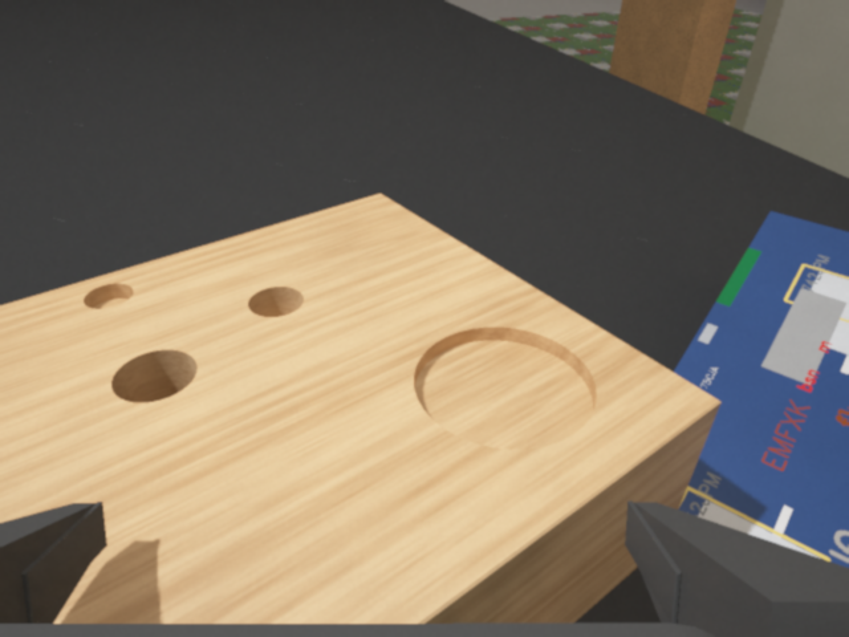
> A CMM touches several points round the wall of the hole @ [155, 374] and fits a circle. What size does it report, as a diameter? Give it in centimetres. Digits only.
2
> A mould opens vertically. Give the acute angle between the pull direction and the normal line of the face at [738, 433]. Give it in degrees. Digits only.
15
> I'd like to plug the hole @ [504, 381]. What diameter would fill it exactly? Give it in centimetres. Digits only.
5
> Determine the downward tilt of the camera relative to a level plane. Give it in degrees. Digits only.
36
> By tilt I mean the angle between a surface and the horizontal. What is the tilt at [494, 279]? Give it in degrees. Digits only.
0
